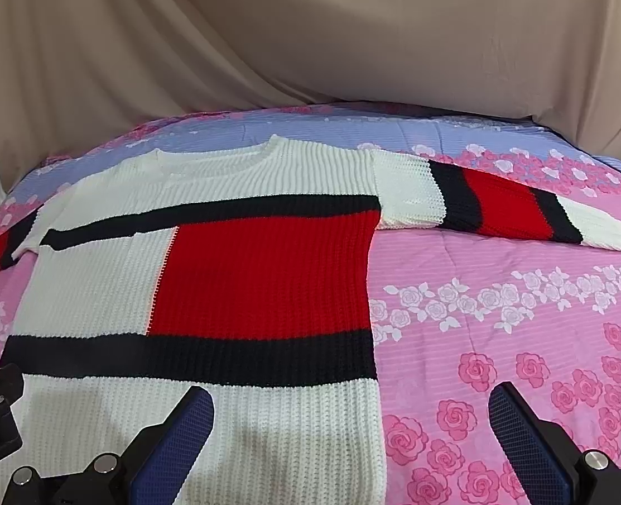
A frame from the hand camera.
Compare the surface at 306,460 with the surface at 595,72: which one is closer to the camera? The surface at 306,460
Compare the surface at 542,411 with the surface at 75,223: which one is closer to the camera? The surface at 542,411
Compare the surface at 437,169 with the surface at 255,342: which one is closer to the camera? The surface at 255,342
How far does the surface at 423,199 lie from the point of view of this shot? 42.2 centimetres
Give the 3D distance separating the surface at 437,169 and the surface at 595,72. 44.6 centimetres
